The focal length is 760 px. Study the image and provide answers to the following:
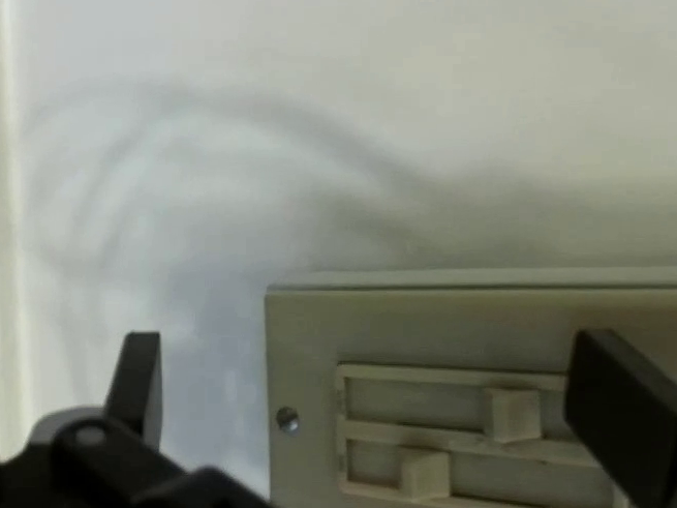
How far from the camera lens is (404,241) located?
0.23 metres

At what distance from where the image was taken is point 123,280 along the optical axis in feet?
0.88

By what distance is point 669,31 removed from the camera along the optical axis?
0.20m

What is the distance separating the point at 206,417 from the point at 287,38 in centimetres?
12.9

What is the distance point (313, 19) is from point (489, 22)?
0.05 m

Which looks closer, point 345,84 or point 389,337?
point 389,337

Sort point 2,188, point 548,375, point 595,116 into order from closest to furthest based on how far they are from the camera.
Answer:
point 548,375 → point 595,116 → point 2,188

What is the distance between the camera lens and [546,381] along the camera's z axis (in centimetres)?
17.5

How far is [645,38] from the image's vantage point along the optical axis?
0.20 m

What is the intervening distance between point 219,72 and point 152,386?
0.14m

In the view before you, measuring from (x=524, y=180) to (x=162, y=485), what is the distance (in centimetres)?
14.7

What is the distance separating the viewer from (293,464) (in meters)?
0.20

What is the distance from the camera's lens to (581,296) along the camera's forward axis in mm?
175

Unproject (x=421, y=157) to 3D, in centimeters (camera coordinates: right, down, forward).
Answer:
(2.3, -2.7, 22.4)

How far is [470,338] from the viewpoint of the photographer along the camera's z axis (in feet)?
0.60

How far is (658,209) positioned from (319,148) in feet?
0.31

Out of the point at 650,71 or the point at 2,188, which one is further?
the point at 2,188

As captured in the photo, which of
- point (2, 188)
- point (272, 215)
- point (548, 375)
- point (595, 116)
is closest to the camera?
point (548, 375)

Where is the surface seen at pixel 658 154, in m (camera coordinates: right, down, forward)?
(0.077, -0.024, 0.201)

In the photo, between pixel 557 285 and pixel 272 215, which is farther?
pixel 272 215

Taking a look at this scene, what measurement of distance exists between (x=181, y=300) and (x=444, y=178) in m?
0.10

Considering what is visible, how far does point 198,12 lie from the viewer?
250 millimetres

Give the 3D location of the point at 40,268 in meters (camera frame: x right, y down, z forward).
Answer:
(-0.117, 0.006, 0.285)
